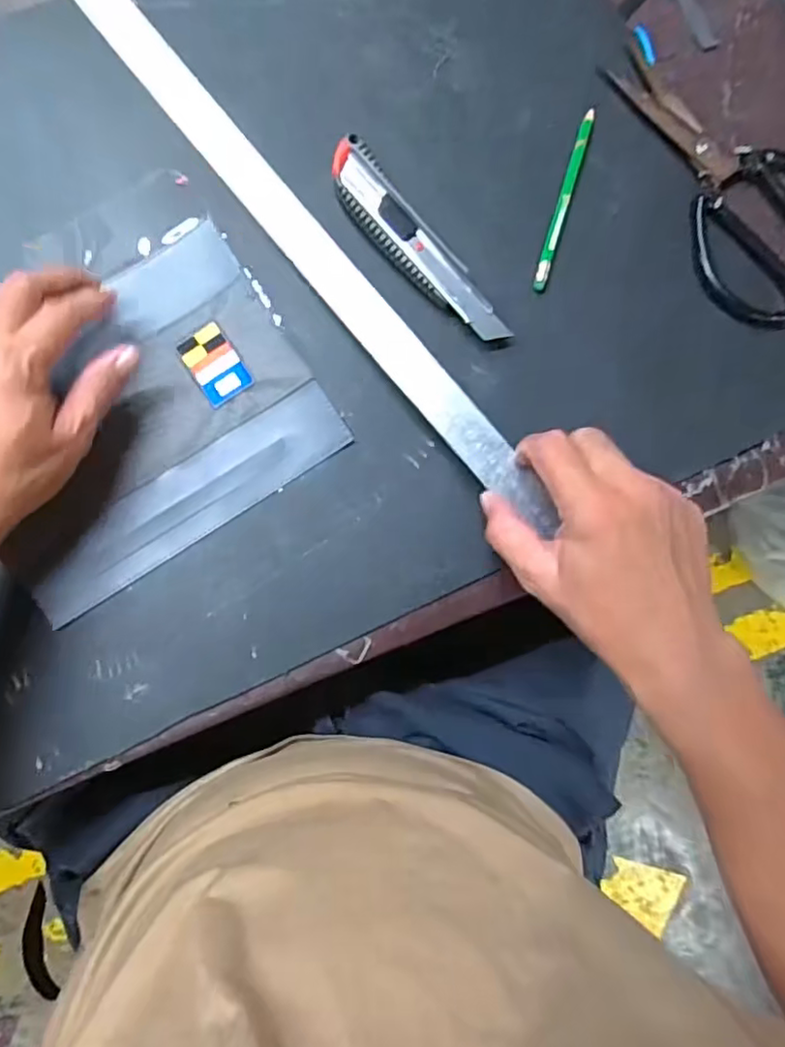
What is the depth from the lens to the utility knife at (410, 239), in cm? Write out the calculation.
Edges: (336, 145), (498, 343)
True span across the view: about 16.8 cm
Span in pixels = sqrt((498 - 336)^2 + (343 - 145)^2) = 256 px
Focal length: about 630 px
Distance = focal length * true span / span in pixels = 630 * 16.8 / 256 = 41.3 cm
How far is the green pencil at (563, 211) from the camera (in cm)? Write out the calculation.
Edges: (592, 107), (537, 292)
True span across the view: about 13.2 cm
Span in pixels = sqrt((592 - 537)^2 + (292 - 107)^2) = 193 px
Distance = focal length * true span / span in pixels = 630 * 13.2 / 193 = 43.1 cm
